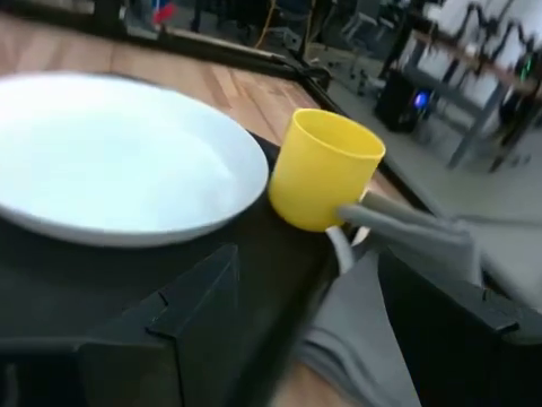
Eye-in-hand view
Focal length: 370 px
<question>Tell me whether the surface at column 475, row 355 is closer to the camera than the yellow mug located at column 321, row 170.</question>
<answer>yes</answer>
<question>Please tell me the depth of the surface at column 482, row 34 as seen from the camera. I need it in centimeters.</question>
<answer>about 325 centimeters</answer>
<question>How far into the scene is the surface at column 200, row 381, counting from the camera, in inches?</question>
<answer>about 3 inches</answer>
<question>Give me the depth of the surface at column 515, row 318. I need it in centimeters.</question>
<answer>about 6 centimeters</answer>
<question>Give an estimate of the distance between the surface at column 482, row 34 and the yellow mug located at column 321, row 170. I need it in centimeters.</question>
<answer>about 382 centimeters</answer>
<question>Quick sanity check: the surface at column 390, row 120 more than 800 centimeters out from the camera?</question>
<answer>no</answer>
